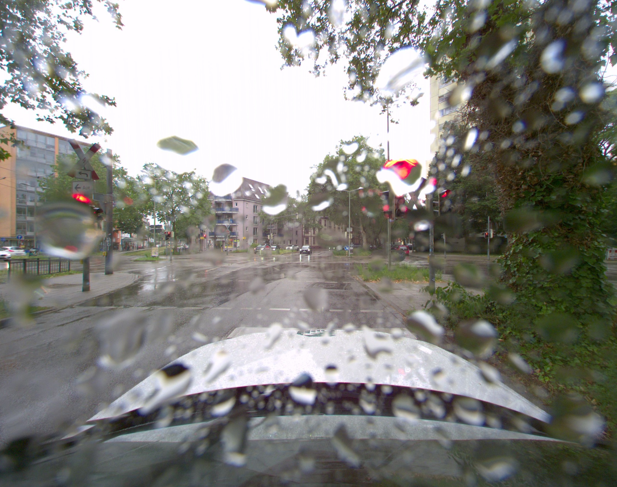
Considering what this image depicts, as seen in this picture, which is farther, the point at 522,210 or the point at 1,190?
the point at 1,190

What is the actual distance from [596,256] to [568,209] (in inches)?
191

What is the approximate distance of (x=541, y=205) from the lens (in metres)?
23.6

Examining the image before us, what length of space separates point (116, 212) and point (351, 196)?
27204 mm

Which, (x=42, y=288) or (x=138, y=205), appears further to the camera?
(x=138, y=205)

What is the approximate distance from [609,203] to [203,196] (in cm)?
4743

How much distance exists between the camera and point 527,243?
117 ft

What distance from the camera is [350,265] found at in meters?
27.5

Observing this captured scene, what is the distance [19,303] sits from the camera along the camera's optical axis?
18.2 ft

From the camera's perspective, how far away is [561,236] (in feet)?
109

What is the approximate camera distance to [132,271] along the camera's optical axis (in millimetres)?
13408

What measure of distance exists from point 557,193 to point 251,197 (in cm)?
5174

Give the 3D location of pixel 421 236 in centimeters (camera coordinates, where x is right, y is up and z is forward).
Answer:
(1894, 104, 4034)

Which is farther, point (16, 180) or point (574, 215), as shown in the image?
point (16, 180)

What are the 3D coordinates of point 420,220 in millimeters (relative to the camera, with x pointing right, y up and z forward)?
(3281, 642, 7027)

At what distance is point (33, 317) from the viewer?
5.01 m

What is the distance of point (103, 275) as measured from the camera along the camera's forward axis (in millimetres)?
12222

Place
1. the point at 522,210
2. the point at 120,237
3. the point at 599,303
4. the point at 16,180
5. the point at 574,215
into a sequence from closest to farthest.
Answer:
the point at 599,303 < the point at 120,237 < the point at 574,215 < the point at 522,210 < the point at 16,180

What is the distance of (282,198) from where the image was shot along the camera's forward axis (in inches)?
2247

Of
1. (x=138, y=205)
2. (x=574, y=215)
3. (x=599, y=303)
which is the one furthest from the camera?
(x=138, y=205)

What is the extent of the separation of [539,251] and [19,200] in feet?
273

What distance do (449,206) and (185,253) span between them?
39.7 m

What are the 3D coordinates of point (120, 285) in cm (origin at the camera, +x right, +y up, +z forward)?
(-733, -164, 878)
